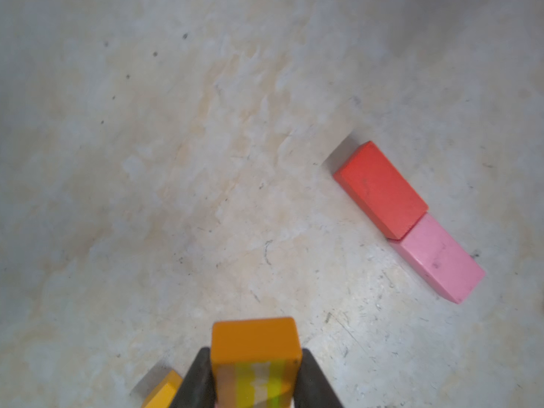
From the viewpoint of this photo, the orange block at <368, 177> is 159 mm away.
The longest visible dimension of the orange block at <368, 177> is 59 mm.
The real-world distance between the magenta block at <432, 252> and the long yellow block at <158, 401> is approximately 200 mm.
